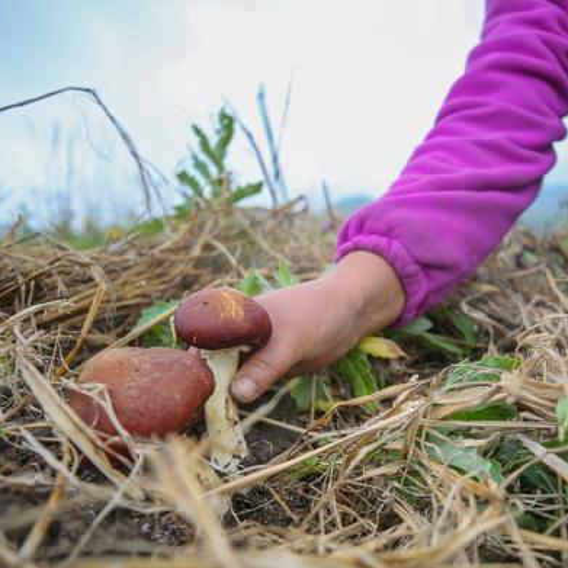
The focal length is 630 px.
Prompt: Would the white mushroom stem at (224, 411) make it through a 3.3 cm-wide passage?
[A] Yes
[B] No
Response: A

Prompt: What's the z-distance of the green leaf at (461, 458) from the camera?
[A] 17 cm
[B] 9 cm
[C] 32 cm
Response: C

Prompt: How long is the white mushroom stem at (224, 411), measured along its longest visible side?
[A] 2 cm
[B] 4 cm
[C] 1 cm
[D] 7 cm
Response: D

Prompt: Before I do anything, I need to know how wide the jacket cuff at (400, 268) is.
[A] 4 cm
[B] 8 cm
Response: B

Prompt: Which one's nearer, the jacket cuff at (400, 268) or the brown mushroom cap at (144, 390)?
[A] the jacket cuff
[B] the brown mushroom cap
Response: B

